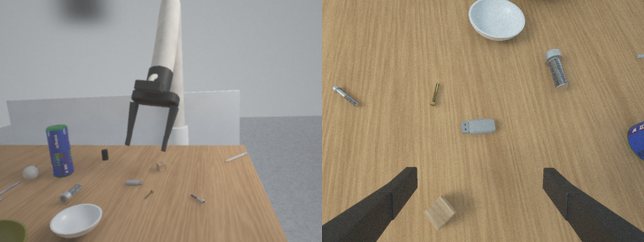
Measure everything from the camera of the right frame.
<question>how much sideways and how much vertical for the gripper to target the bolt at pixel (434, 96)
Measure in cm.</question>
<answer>left 5.7cm, then up 6.2cm</answer>
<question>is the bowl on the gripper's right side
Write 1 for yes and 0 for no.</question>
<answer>1</answer>
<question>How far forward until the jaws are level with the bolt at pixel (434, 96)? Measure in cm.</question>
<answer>roughly 10.0cm</answer>
